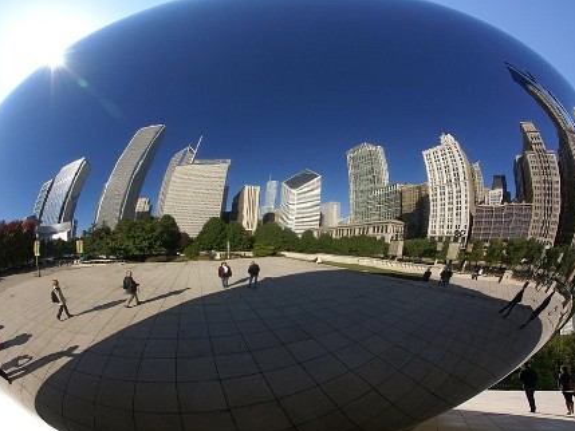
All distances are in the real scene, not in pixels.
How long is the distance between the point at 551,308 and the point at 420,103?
9.31ft

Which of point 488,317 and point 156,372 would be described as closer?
point 156,372

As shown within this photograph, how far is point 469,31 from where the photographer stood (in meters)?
6.02

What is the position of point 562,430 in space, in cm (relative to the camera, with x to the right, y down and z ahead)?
(493, 388, 1022)

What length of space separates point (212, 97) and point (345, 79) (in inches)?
46.6

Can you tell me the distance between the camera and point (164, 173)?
4572 millimetres

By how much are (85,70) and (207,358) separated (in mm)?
3102

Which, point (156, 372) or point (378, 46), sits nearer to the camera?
point (156, 372)

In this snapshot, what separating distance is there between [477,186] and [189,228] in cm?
256

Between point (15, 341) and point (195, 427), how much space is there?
1888 mm

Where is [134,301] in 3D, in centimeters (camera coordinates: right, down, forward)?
(-127, 72, 446)

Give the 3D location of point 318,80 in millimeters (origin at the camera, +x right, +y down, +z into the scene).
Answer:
(266, -1188, 4906)

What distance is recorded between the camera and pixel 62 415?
5149 mm

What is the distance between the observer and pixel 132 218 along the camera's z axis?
4.56m

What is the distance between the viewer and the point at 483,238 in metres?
5.04

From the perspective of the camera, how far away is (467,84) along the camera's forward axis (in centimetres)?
529

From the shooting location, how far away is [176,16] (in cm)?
583

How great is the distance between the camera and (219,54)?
510cm

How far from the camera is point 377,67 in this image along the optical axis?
5.07 meters

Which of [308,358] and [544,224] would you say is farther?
[544,224]

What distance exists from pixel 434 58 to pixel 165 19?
2.80 m
